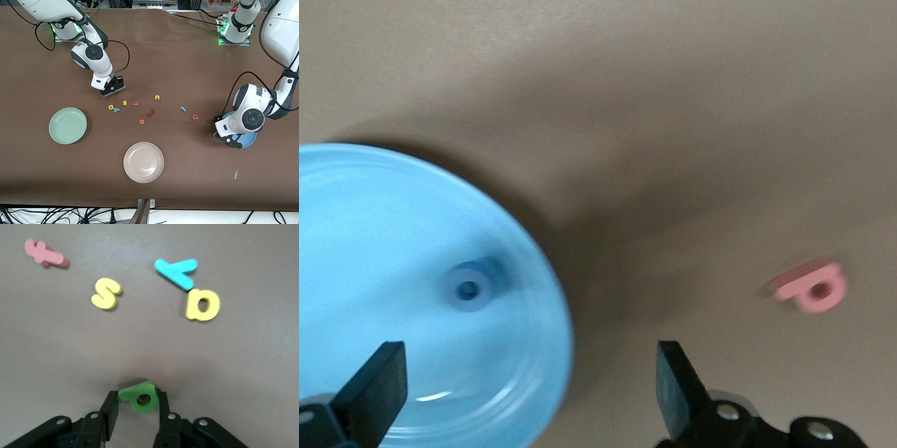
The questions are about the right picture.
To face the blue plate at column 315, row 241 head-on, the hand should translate 11.1 centimetres to the left and 3.3 centimetres up.
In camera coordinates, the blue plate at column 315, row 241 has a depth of 20.9 centimetres.
